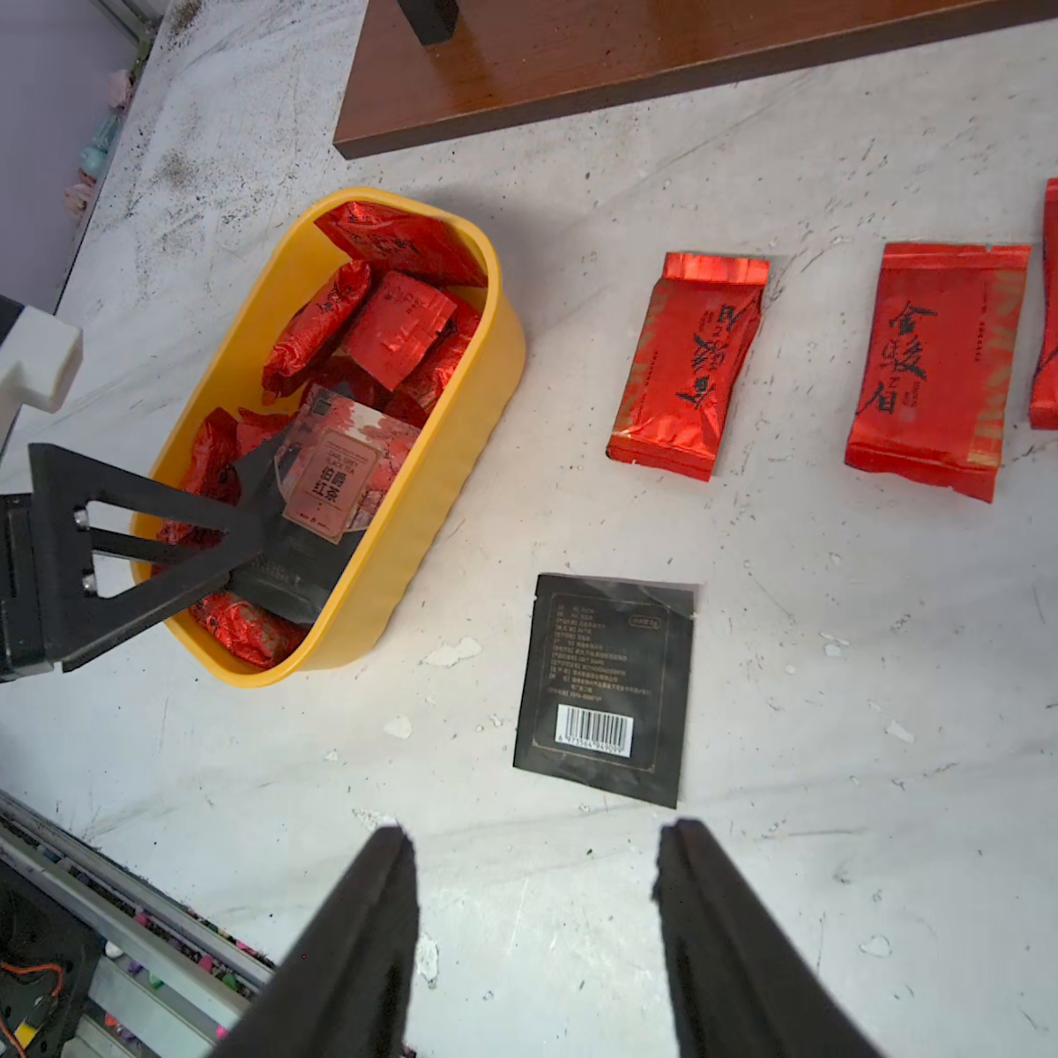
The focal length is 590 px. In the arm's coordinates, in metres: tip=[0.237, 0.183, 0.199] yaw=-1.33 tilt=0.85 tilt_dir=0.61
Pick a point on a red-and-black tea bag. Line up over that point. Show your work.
Red-and-black tea bag: at (950, 292)
Going straight down, the gripper lands at: (699, 773)
Gap right in the image: about 0.122 m
Gap up in the image: about 0.182 m
Image right, in the arm's axes = (cos(yaw), sin(yaw)) = (cos(-1.33), sin(-1.33)) = (0.238, -0.971)
Image up, in the arm's axes = (-sin(yaw), cos(yaw)) = (0.971, 0.238)
Move = gap right * image right + gap up * image up = 0.122 * (0.238, -0.971) + 0.182 * (0.971, 0.238) = (0.206, -0.075) m
New position = tip + move = (0.237, 0.183) + (0.206, -0.075) = (0.443, 0.108) m
Length of the move = sqrt(0.206^2 + (-0.075)^2) = 0.219 m
Lined up before the move (within 0.02 m)? 0.219 >= 0.02, so no
